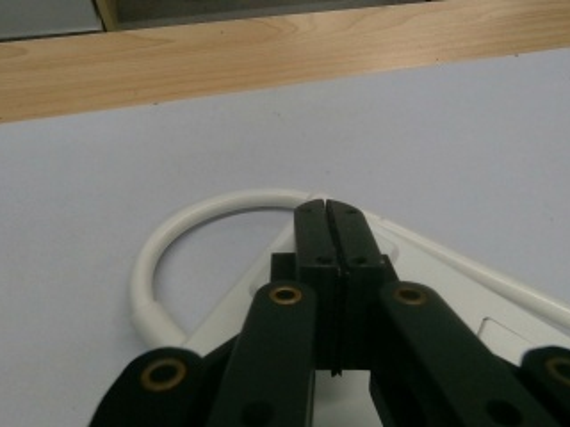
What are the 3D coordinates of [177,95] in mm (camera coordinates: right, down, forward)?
(-61, -67, 217)

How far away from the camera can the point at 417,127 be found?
0.603ft

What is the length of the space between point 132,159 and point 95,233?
0.122ft

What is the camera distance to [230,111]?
182 millimetres

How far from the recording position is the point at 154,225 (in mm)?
145

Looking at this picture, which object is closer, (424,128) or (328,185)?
(328,185)

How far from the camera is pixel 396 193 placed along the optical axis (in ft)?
0.528

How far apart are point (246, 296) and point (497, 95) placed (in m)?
0.180

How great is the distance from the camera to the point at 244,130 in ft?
0.576

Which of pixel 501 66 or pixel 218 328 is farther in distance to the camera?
pixel 501 66

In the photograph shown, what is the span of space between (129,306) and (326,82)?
14.1 cm

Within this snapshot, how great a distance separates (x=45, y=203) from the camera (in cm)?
14.8

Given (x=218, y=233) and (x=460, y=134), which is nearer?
(x=218, y=233)

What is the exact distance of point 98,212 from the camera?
0.482 feet

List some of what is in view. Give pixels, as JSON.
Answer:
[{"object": "white cord", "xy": [173, 233]}]

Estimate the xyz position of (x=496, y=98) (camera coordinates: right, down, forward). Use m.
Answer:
(0.109, -0.059, 0.199)

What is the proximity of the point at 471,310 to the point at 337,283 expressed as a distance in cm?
5.2

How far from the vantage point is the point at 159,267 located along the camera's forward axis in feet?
0.444
